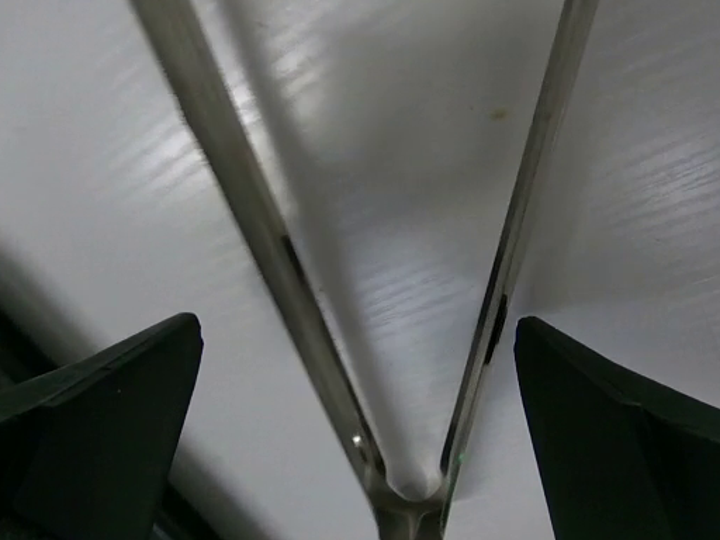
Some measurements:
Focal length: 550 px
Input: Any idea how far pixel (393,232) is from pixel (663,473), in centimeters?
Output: About 9.4 centimeters
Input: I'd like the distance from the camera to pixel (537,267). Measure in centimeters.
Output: About 14.8 centimeters
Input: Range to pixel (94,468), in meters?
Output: About 0.098 meters
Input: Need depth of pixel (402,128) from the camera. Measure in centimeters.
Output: About 13.7 centimeters
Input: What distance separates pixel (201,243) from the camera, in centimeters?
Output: About 16.7 centimeters
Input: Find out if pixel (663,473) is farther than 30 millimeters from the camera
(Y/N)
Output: Y
